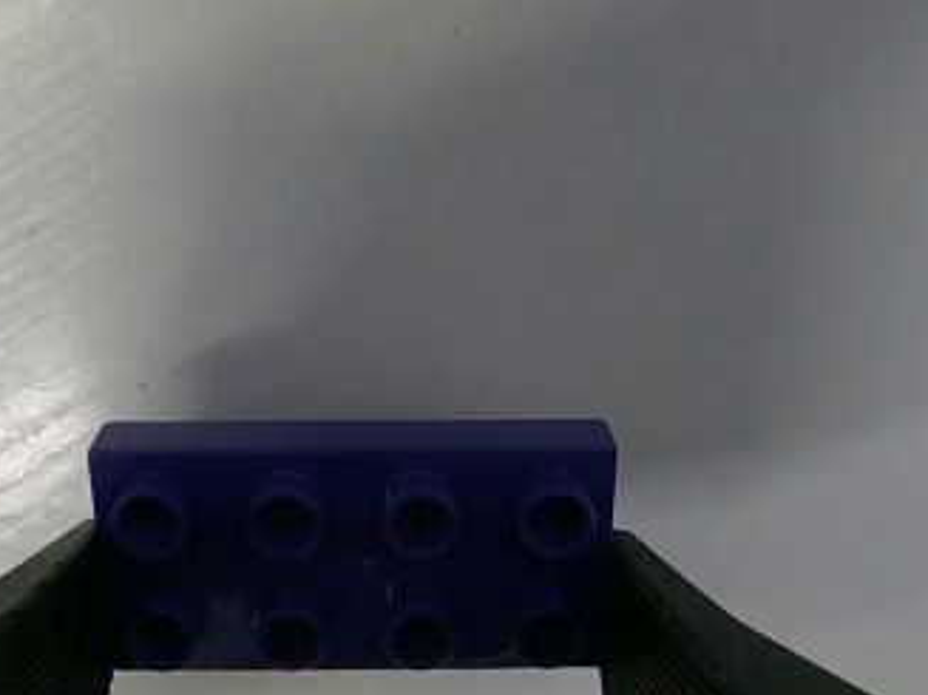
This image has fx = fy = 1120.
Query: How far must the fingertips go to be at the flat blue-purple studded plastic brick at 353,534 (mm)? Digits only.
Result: 17
